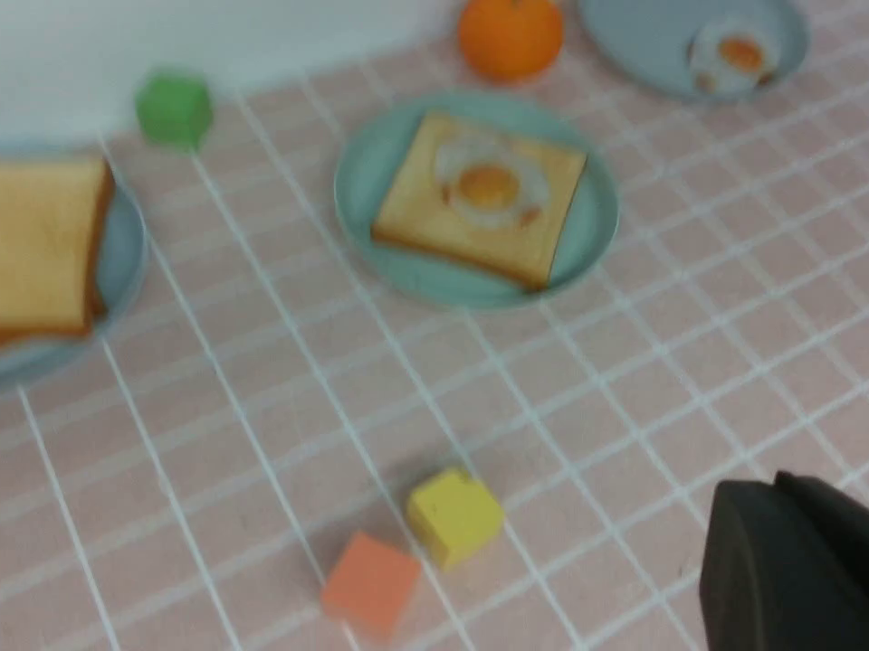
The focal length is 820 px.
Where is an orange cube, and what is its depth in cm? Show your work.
Position in the image: (371, 584)
Edges: (334, 569), (406, 604)
Span in pixels = √((406 − 334)² + (604 − 569)²) = 80 px
True span ≈ 3.6 cm
Distance from the camera = focal length × true span / span in pixels = 820 × 3.6 / 80 = 36.9 cm
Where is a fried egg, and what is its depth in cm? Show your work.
Position in the image: (491, 182)
Edges: (441, 146), (536, 217)
Span in pixels = √((536 − 441)² + (217 − 146)²) = 119 px
True span ≈ 8.2 cm
Distance from the camera = focal length × true span / span in pixels = 820 × 8.2 / 119 = 56.5 cm
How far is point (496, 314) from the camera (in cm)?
52.2
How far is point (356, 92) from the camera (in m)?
0.625
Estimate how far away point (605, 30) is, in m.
0.686
